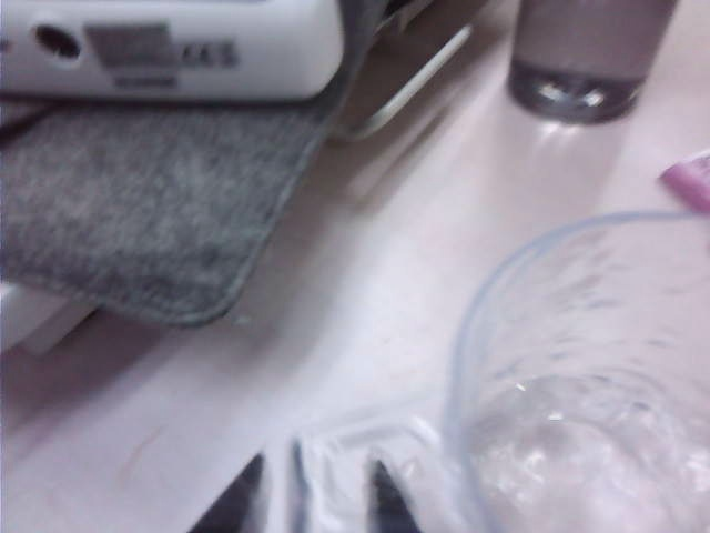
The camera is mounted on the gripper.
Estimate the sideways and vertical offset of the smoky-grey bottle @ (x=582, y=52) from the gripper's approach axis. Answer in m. Move 0.110 m to the right and 0.053 m up.
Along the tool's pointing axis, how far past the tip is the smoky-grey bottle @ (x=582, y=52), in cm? About 19.2 cm.
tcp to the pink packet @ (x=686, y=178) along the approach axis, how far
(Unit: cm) Close to 15.3 cm.
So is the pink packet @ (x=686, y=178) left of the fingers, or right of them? I'd say right.
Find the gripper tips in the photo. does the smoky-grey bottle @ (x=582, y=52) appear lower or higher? In the photo, the smoky-grey bottle @ (x=582, y=52) appears higher than the gripper tips.
